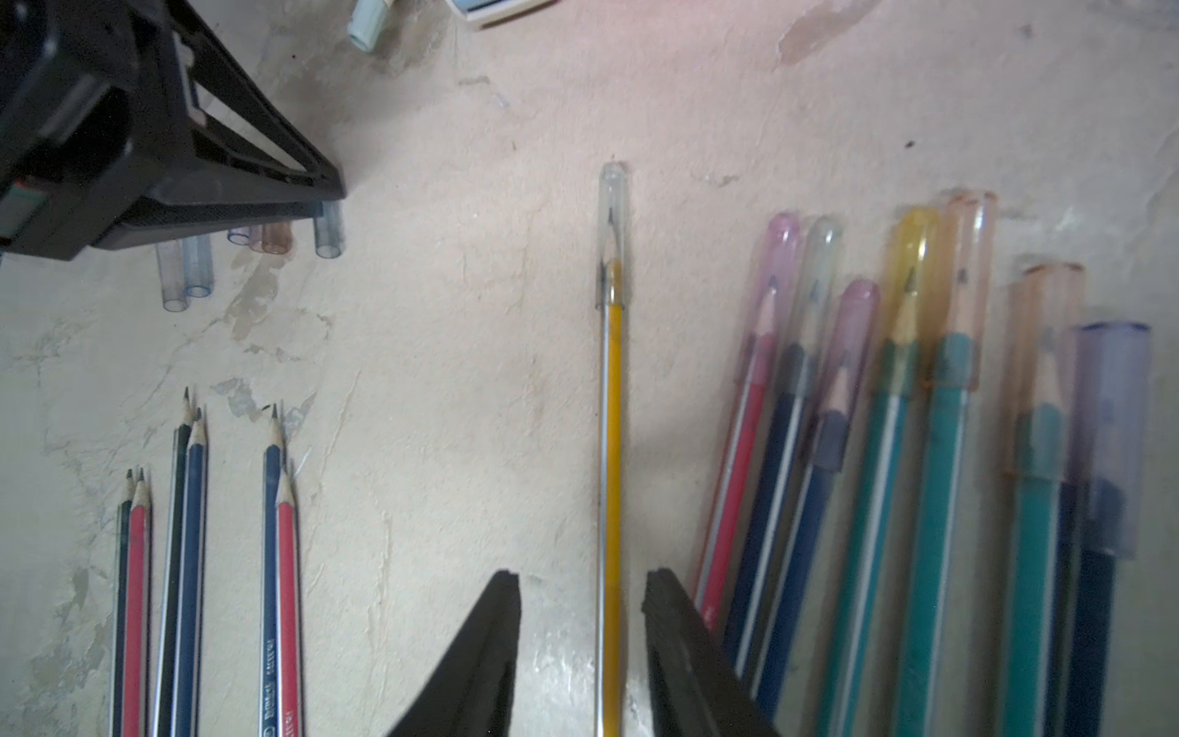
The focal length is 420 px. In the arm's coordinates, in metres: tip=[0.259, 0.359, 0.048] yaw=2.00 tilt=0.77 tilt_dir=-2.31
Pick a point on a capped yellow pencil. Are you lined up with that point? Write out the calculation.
Capped yellow pencil: at (613, 479)
Spot straight below the gripper: (619, 574)
Error right in the picture ≈ -0.002 m
Error up in the picture ≈ 0.025 m
Picture right, in the arm's axes = (cos(yaw), sin(yaw)) = (cos(2.00), sin(2.00)) = (-0.416, 0.909)
Picture up, in the arm's axes = (-sin(yaw), cos(yaw)) = (-0.909, -0.416)
Move = error right * picture right + error up * picture up = -0.002 * (-0.416, 0.909) + 0.025 * (-0.909, -0.416) = (-0.022, -0.012) m
New position = tip + move = (0.259, 0.359) + (-0.022, -0.012) = (0.237, 0.347) m
Length of the move = sqrt((-0.022)^2 + (-0.012)^2) = 0.025 m
Lined up (within 0.02 m)? 0.025 >= 0.02, so no
